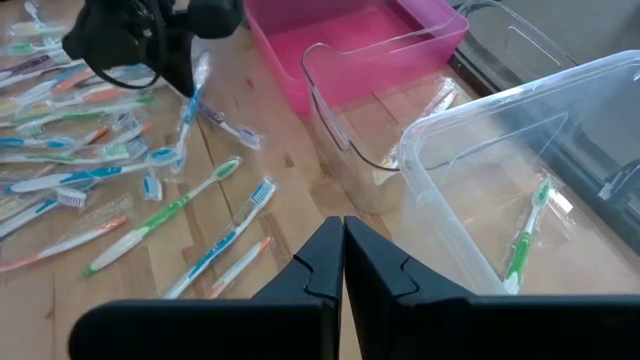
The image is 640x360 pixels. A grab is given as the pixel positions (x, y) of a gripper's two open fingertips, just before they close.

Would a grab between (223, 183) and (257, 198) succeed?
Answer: No

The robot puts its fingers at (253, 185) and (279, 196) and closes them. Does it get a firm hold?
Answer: Yes

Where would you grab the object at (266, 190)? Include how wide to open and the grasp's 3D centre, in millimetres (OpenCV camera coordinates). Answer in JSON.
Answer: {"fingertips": [[249, 187], [278, 204]], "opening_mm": 40, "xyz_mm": [-58, 19, 355]}

